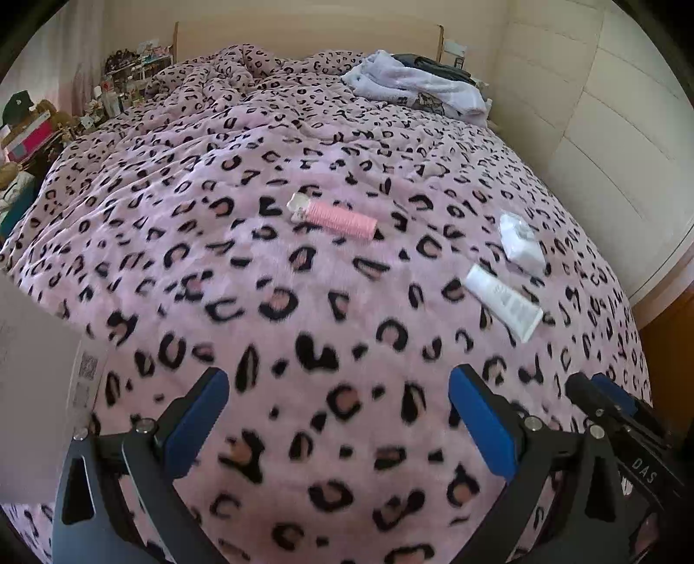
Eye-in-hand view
### Find a tube and give the pixel.
column 503, row 301

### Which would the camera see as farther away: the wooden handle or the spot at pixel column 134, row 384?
not in view

### I want to know how far the spot at pixel column 456, row 171 is from the folded clothes at column 416, row 85. Measure in centimeters.
49.2 cm

### How far apart, point to point, are the spot at pixel column 405, row 242 and the spot at pixel column 353, row 336 (centimeters)?
13.8 cm

### Do you have the bed blanket in sight?
yes

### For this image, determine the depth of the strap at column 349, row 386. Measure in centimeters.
no strap visible

### In this picture, how far from the camera is the packet (centimeters)?
29.3 cm

